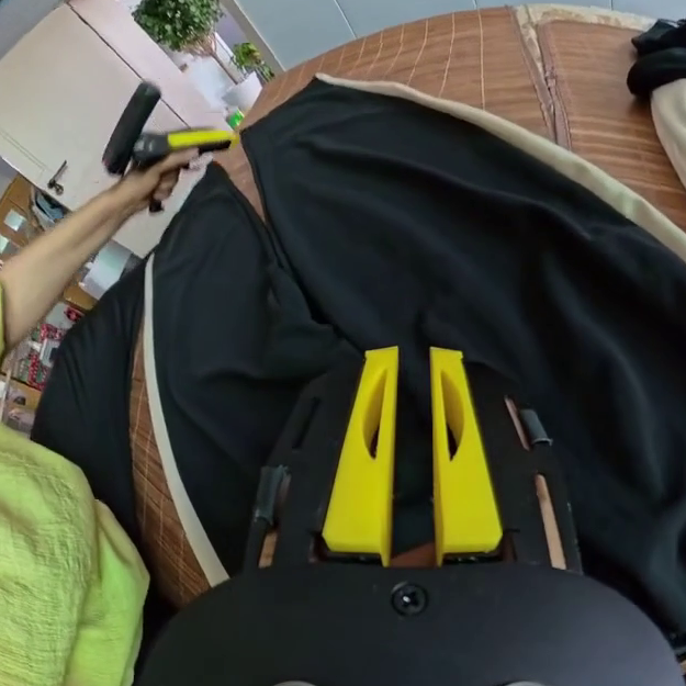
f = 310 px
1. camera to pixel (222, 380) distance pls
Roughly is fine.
Estimated at 31 cm.
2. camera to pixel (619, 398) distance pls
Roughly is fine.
Estimated at 12 cm.
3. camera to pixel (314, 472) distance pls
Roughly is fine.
Estimated at 7 cm.
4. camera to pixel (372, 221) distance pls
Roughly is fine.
Estimated at 28 cm.
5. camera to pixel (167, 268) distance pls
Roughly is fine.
Estimated at 51 cm.
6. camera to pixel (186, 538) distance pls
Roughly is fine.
Estimated at 30 cm.
